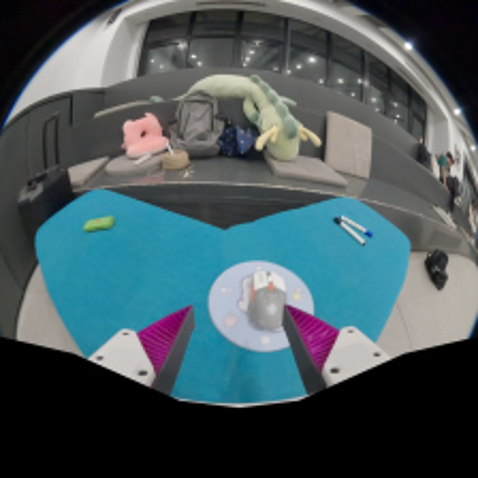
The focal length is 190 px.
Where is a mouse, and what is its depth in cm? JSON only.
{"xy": [267, 295], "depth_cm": 30.0}
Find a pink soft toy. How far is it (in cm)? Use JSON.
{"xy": [144, 137], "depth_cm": 98.3}
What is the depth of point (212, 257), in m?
0.419
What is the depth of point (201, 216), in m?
0.841
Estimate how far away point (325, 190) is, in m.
0.824
